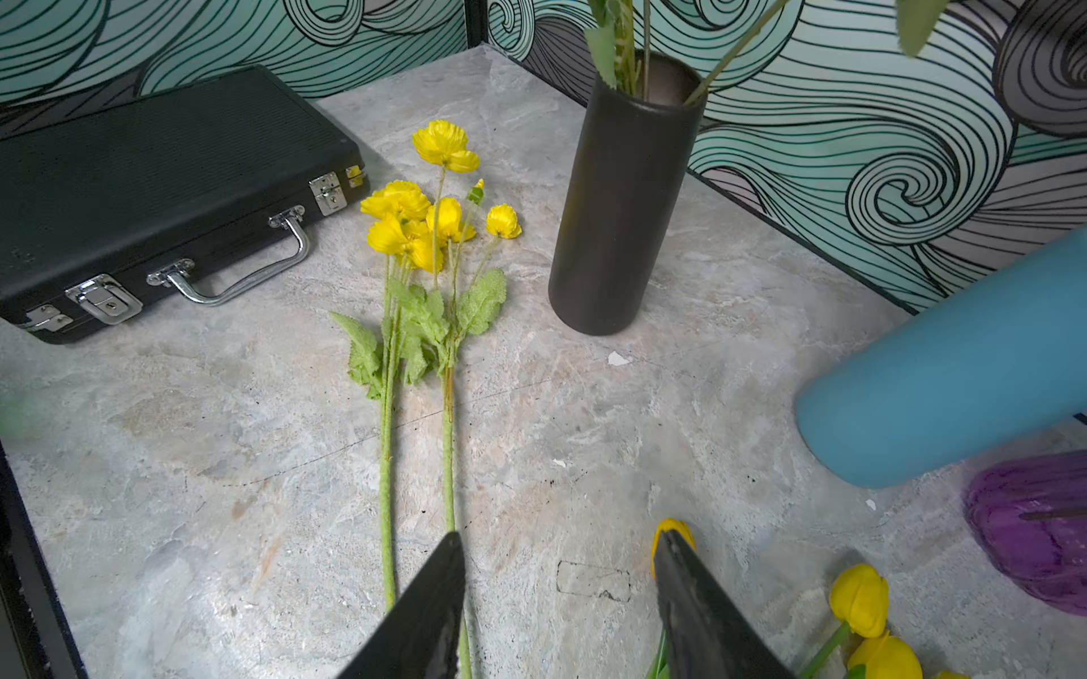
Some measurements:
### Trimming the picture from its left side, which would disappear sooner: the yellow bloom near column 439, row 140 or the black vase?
the yellow bloom

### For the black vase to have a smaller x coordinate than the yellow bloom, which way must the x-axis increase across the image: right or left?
left

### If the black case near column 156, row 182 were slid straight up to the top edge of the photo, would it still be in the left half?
yes

